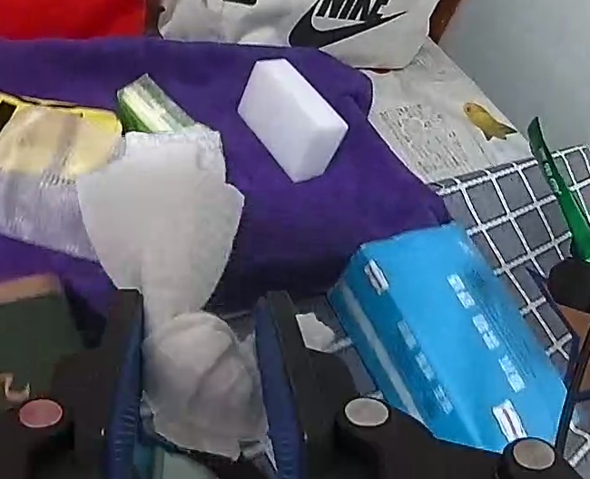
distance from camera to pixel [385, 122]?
Approximately 50.9 cm

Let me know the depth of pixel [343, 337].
Approximately 34.4 cm

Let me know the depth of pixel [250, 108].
Approximately 41.8 cm

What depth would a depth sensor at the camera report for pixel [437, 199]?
Approximately 38.9 cm

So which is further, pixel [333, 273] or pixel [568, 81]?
Pixel [568, 81]

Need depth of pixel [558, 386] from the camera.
Approximately 30.3 cm

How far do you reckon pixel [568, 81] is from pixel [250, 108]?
Approximately 49.8 cm

